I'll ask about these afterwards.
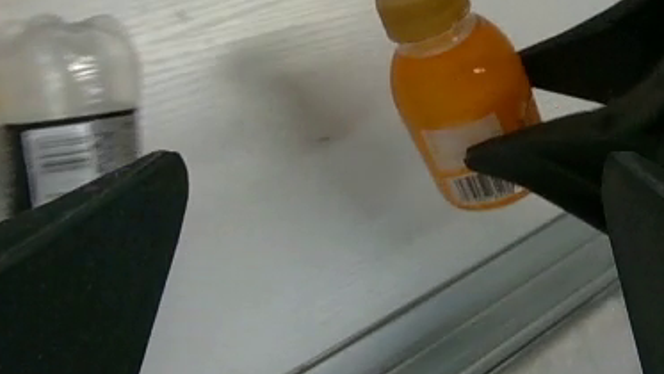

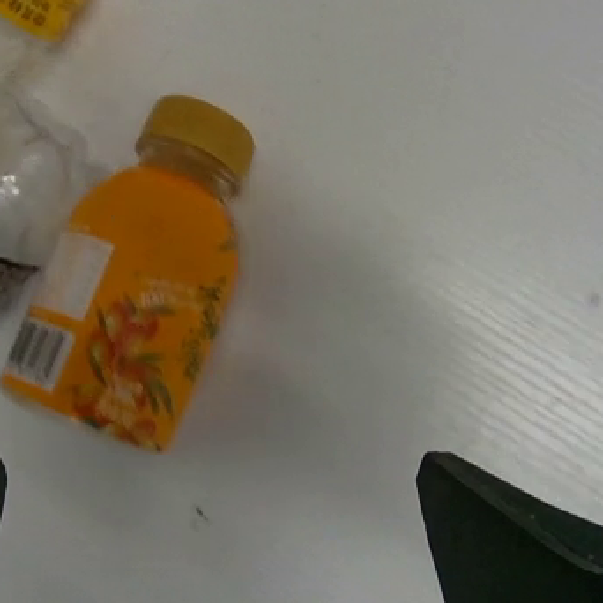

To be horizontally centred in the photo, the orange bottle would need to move right.
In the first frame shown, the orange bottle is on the right.
